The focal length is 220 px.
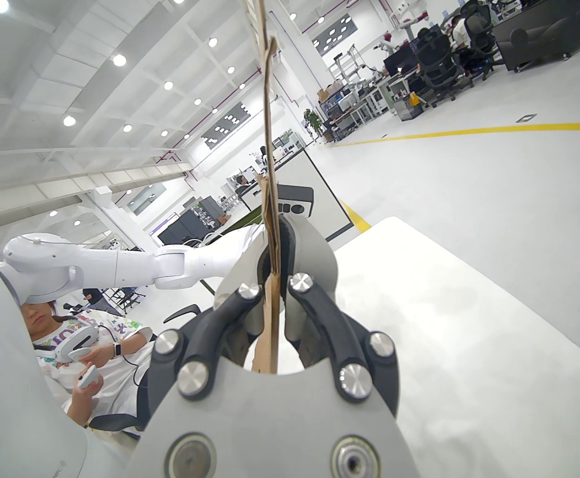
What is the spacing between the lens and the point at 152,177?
19.263 ft

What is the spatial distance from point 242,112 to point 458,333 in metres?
6.78

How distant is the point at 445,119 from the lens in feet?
8.11

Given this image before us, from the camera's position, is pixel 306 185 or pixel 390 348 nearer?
pixel 390 348

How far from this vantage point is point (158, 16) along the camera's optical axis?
3184mm

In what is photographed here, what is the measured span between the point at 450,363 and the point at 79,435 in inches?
26.00

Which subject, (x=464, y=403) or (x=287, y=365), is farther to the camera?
(x=287, y=365)

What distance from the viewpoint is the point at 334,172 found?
11.717ft

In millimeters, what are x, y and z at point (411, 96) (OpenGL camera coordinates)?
(1918, 1954, -3055)

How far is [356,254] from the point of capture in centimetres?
58.6

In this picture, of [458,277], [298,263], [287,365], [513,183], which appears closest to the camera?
[298,263]

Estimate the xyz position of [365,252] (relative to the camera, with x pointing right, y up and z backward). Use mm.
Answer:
(220, -67, -566)

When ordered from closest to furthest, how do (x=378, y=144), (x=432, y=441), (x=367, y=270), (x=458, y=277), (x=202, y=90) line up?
(x=432, y=441)
(x=458, y=277)
(x=367, y=270)
(x=378, y=144)
(x=202, y=90)

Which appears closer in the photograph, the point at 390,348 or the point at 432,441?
the point at 390,348

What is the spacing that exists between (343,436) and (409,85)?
427.4 centimetres

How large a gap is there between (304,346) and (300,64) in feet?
20.36

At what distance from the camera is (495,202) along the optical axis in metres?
1.16

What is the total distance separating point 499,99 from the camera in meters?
2.00

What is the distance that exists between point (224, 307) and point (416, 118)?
402.5 centimetres

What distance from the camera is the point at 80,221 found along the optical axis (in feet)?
17.01

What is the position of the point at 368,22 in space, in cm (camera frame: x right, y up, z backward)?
(214.2, 506.8, -494.9)

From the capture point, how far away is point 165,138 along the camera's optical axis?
6.05m
